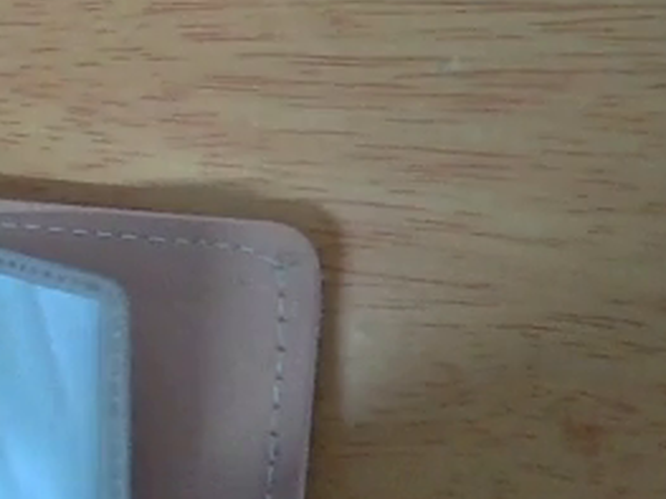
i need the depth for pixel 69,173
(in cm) 11.0cm
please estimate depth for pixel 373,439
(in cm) 10.2cm
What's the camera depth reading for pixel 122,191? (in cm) 10.8cm
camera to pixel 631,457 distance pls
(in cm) 9.6cm
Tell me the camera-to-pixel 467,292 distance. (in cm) 9.8cm
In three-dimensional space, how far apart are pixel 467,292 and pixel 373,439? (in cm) 1.8cm
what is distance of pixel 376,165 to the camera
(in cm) 10.0cm
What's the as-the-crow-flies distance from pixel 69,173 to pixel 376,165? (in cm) 3.5cm
